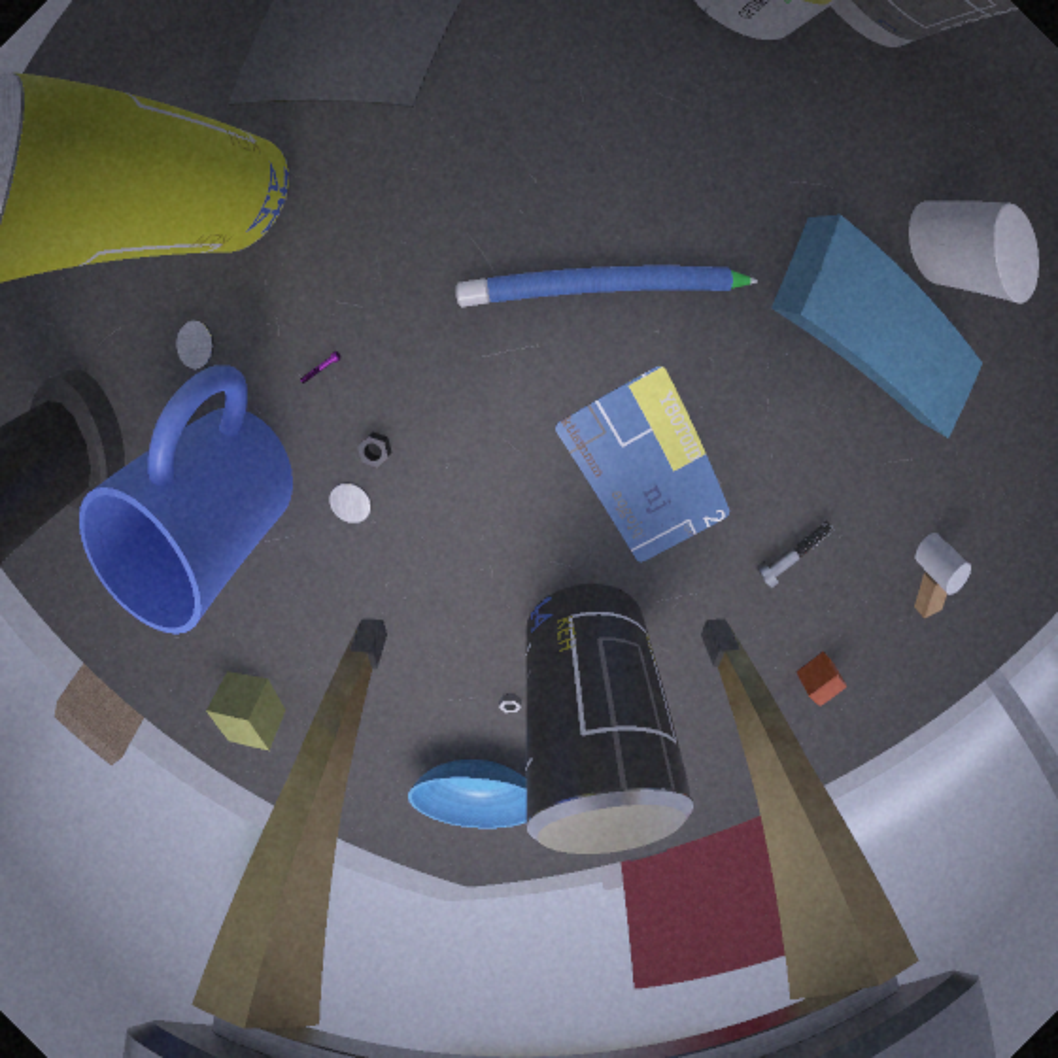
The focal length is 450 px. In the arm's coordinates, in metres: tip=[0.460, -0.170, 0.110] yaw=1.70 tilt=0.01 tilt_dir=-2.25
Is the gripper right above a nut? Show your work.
Nut: pixel (369, 454)
Where the gripper would land: (540, 504)
Offset right in the image ≈ -0.077 m
Offset up in the image ≈ 0.027 m
Image right, in the arm's axes = (cos(yaw), sin(yaw)) = (cos(1.70), sin(1.70)) = (-0.129, 0.992)
Image up, in the arm's axes = (-sin(yaw), cos(yaw)) = (-0.992, -0.129)
Move = offset right * image right + offset up * image up = -0.077 * (-0.129, 0.992) + 0.027 * (-0.992, -0.129) = (-0.017, -0.080) m
New position = tip + move = (0.460, -0.170) + (-0.017, -0.080) = (0.443, -0.250) m
Length of the move = sqrt((-0.017)^2 + (-0.080)^2) = 0.082 m
Lined up (within 0.02 m)? 0.082 >= 0.02, so no
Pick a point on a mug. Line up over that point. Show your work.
Mug: pixel (187, 503)
Where the gripper would land: (540, 504)
Offset right in the image ≈ -0.127 m
Offset up in the image ≈ 0.039 m
Image right, in the arm's axes = (cos(yaw), sin(yaw)) = (cos(1.70), sin(1.70)) = (-0.129, 0.992)
Image up, in the arm's axes = (-sin(yaw), cos(yaw)) = (-0.992, -0.129)
Move = offset right * image right + offset up * image up = -0.127 * (-0.129, 0.992) + 0.039 * (-0.992, -0.129) = (-0.022, -0.131) m
New position = tip + move = (0.460, -0.170) + (-0.022, -0.131) = (0.438, -0.301) m
Length of the move = sqrt((-0.022)^2 + (-0.131)^2) = 0.133 m
Lined up before the move (within 0.02 m)? 0.133 >= 0.02, so no
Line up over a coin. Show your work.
Coin: pixel (350, 503)
Where the gripper would land: (540, 504)
Offset right in the image ≈ -0.092 m
Offset up in the image ≈ 0.002 m
Image right, in the arm's axes = (cos(yaw), sin(yaw)) = (cos(1.70), sin(1.70)) = (-0.129, 0.992)
Image up, in the arm's axes = (-sin(yaw), cos(yaw)) = (-0.992, -0.129)
Move = offset right * image right + offset up * image up = -0.092 * (-0.129, 0.992) + 0.002 * (-0.992, -0.129) = (0.010, -0.092) m
New position = tip + move = (0.460, -0.170) + (0.010, -0.092) = (0.470, -0.262) m
Length of the move = sqrt(0.010^2 + (-0.092)^2) = 0.093 m
Lined up before the move (within 0.02 m)? 0.093 >= 0.02, so no
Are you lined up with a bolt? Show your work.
Bolt: pixel (320, 367)
Where the gripper would land: (540, 504)
Offset right in the image ≈ -0.095 m
Offset up in the image ≈ 0.069 m
Image right, in the arm's axes = (cos(yaw), sin(yaw)) = (cos(1.70), sin(1.70)) = (-0.129, 0.992)
Image up, in the arm's axes = (-sin(yaw), cos(yaw)) = (-0.992, -0.129)
Move = offset right * image right + offset up * image up = -0.095 * (-0.129, 0.992) + 0.069 * (-0.992, -0.129) = (-0.056, -0.103) m
New position = tip + move = (0.460, -0.170) + (-0.056, -0.103) = (0.404, -0.273) m
Length of the move = sqrt((-0.056)^2 + (-0.103)^2) = 0.117 m
Lined up (within 0.02 m)? 0.117 >= 0.02, so no
